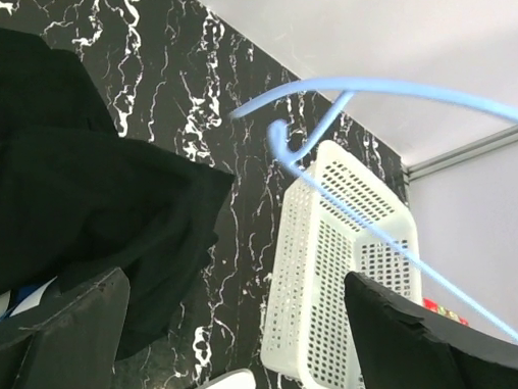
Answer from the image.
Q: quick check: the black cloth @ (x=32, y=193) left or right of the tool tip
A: Pretty sure it's left.
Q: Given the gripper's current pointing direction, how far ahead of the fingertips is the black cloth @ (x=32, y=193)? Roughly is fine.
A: The black cloth @ (x=32, y=193): 12 cm.
